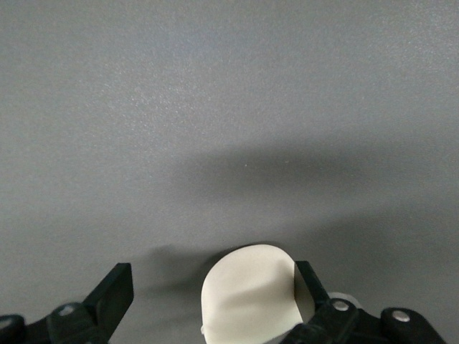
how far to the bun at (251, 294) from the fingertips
around 23 mm
